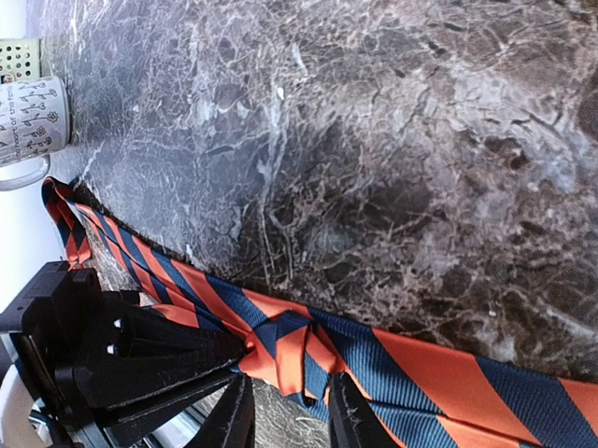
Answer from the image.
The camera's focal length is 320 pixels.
Input: Which way and how far, on each of its three axes, should the hand travel to reach the white patterned mug located at column 34, row 106?
Options: right by 24.8cm / up by 9.3cm / forward by 18.9cm | left by 24.8cm / up by 9.3cm / forward by 18.9cm | left by 24.8cm / down by 9.3cm / forward by 18.9cm | right by 24.8cm / down by 9.3cm / forward by 18.9cm
Output: left by 24.8cm / up by 9.3cm / forward by 18.9cm
Input: Need the left-right offset of the fabric located at column 434, row 396 wrt the fingertips.
Options: left by 4.8cm | right by 4.8cm
Output: right by 4.8cm
